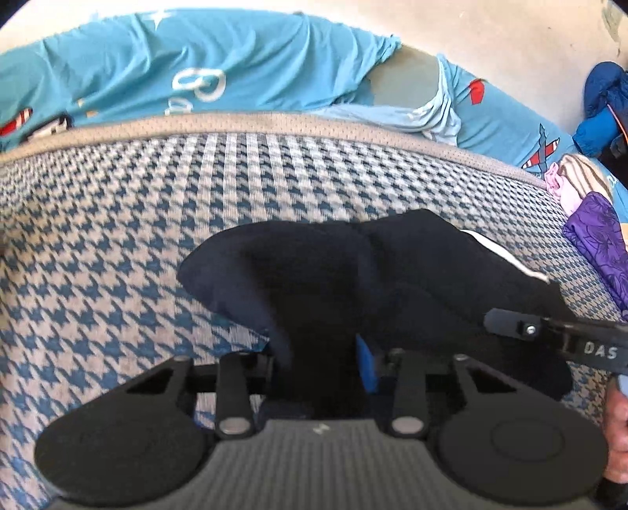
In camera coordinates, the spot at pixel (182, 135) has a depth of 31cm.
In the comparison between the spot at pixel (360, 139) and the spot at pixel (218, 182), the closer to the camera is the spot at pixel (218, 182).
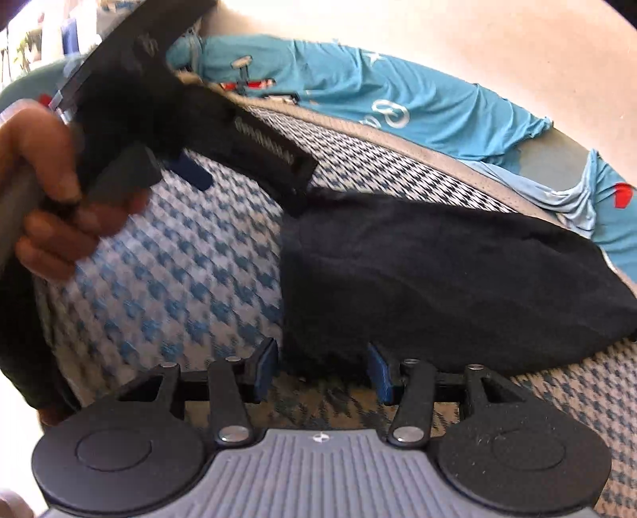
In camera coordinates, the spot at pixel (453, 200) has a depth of 36cm.
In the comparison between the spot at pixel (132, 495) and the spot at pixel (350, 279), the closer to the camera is the spot at pixel (132, 495).
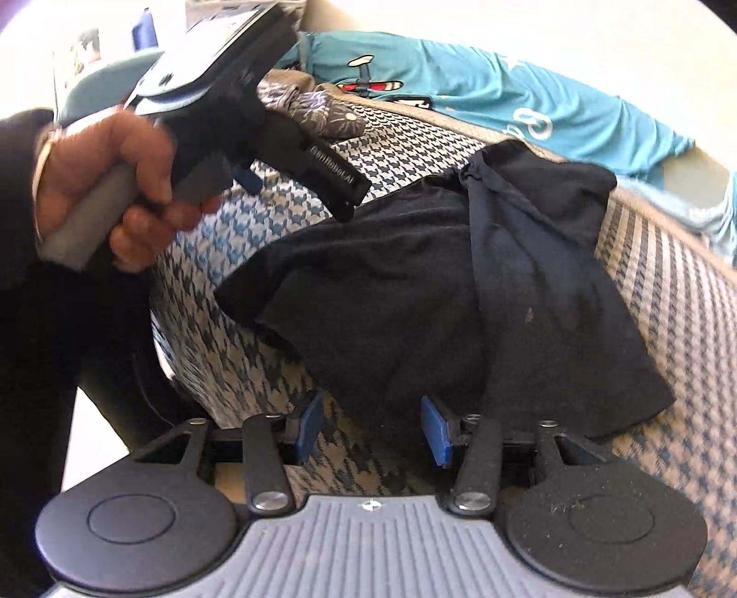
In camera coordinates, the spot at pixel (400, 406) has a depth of 17cm.
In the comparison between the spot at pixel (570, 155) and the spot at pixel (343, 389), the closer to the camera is the spot at pixel (343, 389).
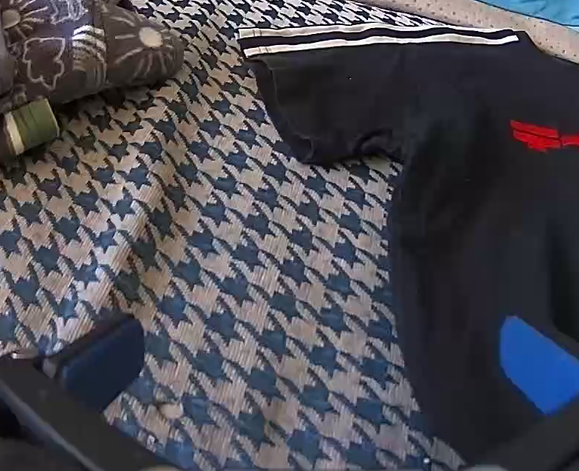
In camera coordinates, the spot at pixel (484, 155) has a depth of 34cm.
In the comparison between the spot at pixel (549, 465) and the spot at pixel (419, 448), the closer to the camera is the spot at pixel (549, 465).
